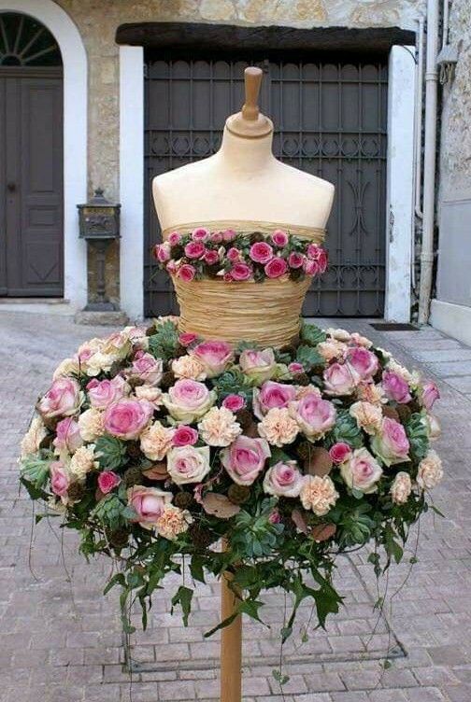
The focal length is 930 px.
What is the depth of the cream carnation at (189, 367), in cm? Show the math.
Endpoints: (171, 367), (204, 367)
Actual size: about 6.7 cm
Size in pixels = 204 - 171 = 33 px
Depth = focal length * actual size / size in pixels = 930 * 6.7 / 33 = 188.8 cm
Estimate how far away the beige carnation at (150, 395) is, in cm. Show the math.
Endpoints: (135, 387), (162, 404)
Actual size: about 6.5 cm
Size in pixels = sqrt((162 - 135)^2 + (404 - 387)^2) = 32 px
Depth = focal length * actual size / size in pixels = 930 * 6.5 / 32 = 188.9 cm
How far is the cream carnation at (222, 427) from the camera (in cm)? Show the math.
Endpoints: (233, 414), (205, 442)
Actual size: about 7.7 cm
Size in pixels = sqrt((233 - 205)^2 + (442 - 414)^2) = 40 px
Depth = focal length * actual size / size in pixels = 930 * 7.7 / 40 = 179.0 cm
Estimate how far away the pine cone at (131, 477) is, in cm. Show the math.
Endpoints: (123, 480), (141, 473)
Actual size: about 3.8 cm
Size in pixels = sqrt((141 - 123)^2 + (480 - 473)^2) = 19 px
Depth = focal length * actual size / size in pixels = 930 * 3.8 / 19 = 186.0 cm
